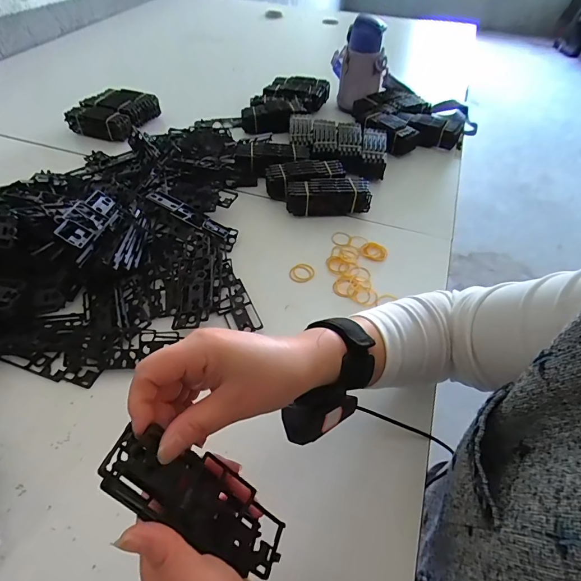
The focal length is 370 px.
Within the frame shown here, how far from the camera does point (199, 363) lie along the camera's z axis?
21.6 centimetres

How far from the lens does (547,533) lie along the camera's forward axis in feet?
0.65

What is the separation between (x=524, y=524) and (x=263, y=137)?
0.69 m

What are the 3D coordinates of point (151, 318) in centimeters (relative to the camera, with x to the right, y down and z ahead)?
(-16.9, 3.4, 44.5)

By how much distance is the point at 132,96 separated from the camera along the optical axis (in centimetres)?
75.5

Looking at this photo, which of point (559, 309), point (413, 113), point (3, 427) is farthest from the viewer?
point (413, 113)

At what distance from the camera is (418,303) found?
13.64 inches

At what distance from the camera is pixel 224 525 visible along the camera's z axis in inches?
9.44

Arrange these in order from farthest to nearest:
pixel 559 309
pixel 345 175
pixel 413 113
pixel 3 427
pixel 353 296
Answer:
pixel 413 113
pixel 345 175
pixel 353 296
pixel 3 427
pixel 559 309

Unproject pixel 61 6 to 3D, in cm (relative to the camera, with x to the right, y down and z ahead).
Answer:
(-73.1, -90.7, 117.3)

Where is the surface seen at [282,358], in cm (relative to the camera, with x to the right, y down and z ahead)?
(-0.5, 4.4, 24.1)

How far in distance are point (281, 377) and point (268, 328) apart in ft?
0.69

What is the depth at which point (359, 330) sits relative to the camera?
0.28 m

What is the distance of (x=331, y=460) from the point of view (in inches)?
15.43

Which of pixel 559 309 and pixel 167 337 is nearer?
pixel 559 309

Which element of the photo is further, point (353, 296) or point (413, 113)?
point (413, 113)

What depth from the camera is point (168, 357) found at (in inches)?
8.39

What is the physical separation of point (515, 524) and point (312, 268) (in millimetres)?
354

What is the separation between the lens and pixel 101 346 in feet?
1.35

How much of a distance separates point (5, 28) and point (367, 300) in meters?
1.28

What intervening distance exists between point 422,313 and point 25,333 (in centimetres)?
43.3

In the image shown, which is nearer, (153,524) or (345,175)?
(153,524)
